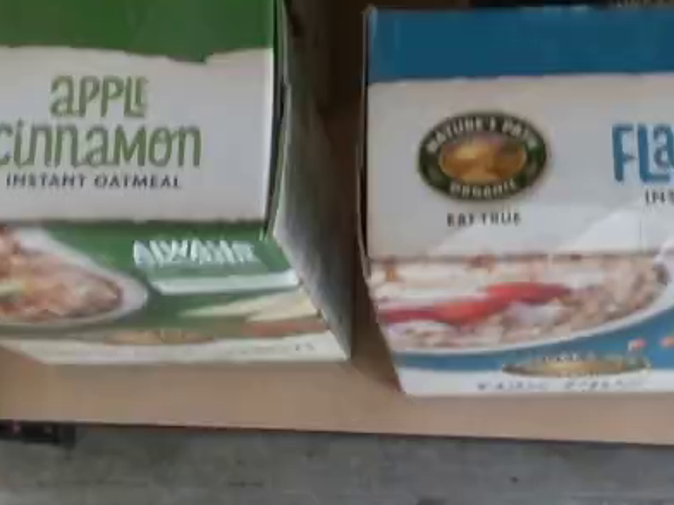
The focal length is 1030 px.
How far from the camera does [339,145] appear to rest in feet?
1.48

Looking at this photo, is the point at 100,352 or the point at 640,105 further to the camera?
the point at 100,352

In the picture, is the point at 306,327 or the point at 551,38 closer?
the point at 551,38

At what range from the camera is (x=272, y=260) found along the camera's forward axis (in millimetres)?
255

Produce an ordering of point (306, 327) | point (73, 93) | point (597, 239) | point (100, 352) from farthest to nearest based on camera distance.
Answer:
point (100, 352) > point (306, 327) > point (73, 93) > point (597, 239)

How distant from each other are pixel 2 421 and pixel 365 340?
0.516 ft

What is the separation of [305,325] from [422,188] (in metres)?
0.12

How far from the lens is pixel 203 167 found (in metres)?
0.24

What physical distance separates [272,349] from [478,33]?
18.0 centimetres

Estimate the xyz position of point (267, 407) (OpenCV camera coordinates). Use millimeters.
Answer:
(-29, 65, 434)

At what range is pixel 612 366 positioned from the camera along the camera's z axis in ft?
1.11

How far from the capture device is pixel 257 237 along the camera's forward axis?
0.24 m

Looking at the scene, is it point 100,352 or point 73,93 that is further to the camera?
point 100,352

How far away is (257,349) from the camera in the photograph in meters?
0.39

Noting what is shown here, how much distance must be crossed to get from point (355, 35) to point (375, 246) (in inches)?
9.79

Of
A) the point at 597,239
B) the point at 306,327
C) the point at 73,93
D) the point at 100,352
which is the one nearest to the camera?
the point at 597,239

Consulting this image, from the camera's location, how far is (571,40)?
24.0 cm

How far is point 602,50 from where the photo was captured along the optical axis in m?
0.24

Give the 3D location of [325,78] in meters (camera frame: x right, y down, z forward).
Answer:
(-0.004, -0.074, 0.446)

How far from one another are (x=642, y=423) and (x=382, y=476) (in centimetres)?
13.8

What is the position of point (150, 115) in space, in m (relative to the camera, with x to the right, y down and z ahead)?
(-0.043, -0.031, 0.248)

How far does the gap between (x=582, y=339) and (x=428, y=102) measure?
104 millimetres

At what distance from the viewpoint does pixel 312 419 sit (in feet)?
1.42
